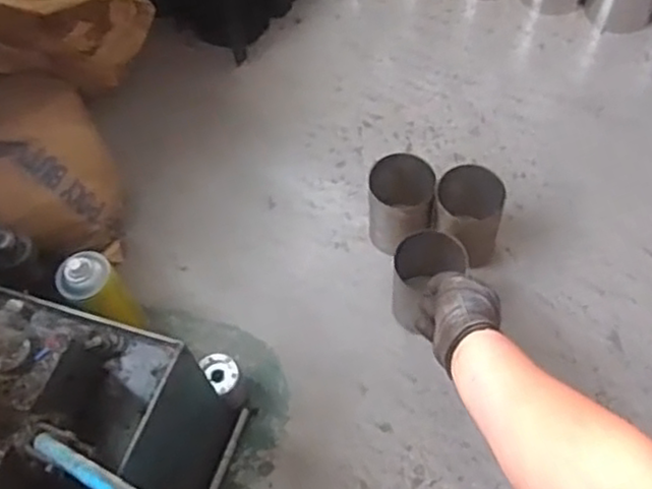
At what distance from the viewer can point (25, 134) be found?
0.930m

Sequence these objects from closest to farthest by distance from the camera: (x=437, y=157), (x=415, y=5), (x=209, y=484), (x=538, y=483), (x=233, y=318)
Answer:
(x=538, y=483) < (x=209, y=484) < (x=233, y=318) < (x=437, y=157) < (x=415, y=5)

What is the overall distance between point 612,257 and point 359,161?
0.404 metres

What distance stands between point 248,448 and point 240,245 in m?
0.293

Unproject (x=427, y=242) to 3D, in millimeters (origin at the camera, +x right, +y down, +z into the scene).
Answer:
(126, -3, 864)

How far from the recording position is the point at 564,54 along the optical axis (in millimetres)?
1224

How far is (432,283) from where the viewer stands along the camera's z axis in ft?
2.469

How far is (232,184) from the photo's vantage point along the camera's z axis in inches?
42.22

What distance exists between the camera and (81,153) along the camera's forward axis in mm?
1007

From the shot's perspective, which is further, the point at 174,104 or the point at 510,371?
the point at 174,104

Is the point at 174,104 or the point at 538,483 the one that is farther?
the point at 174,104

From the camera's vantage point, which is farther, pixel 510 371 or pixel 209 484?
pixel 209 484

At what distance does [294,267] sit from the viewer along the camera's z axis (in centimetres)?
100.7

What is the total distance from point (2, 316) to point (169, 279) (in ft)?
1.340

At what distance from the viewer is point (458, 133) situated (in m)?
1.105

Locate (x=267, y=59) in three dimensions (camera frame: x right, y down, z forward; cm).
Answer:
(-10.1, -31.8, 120.2)

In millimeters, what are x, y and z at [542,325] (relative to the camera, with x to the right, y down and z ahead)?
(297, 112, 948)

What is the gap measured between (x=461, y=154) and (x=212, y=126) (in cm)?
39.7

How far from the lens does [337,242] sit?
102.1cm

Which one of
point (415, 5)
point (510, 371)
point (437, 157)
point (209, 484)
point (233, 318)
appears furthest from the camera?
point (415, 5)

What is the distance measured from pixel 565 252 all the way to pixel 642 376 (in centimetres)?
20.0

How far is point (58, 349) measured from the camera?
0.597m

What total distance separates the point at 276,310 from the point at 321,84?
0.418 metres
